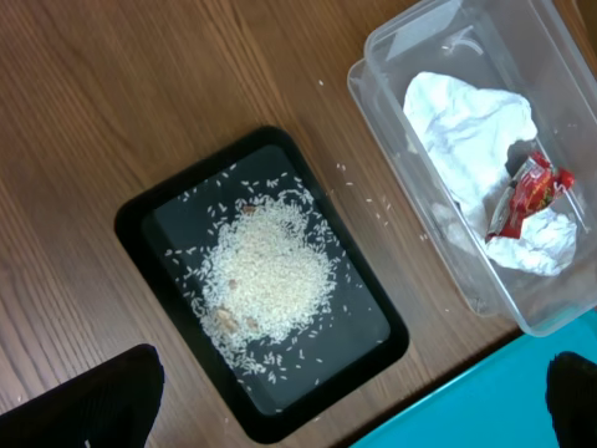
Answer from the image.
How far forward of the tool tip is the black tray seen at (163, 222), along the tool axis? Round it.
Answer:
0.30 metres
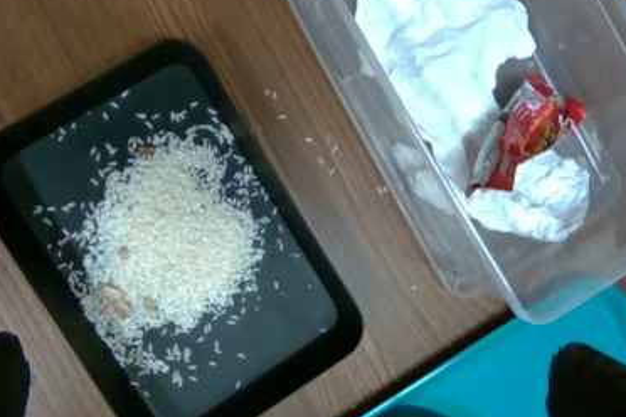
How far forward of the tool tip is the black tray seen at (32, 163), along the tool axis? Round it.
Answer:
0.30 metres
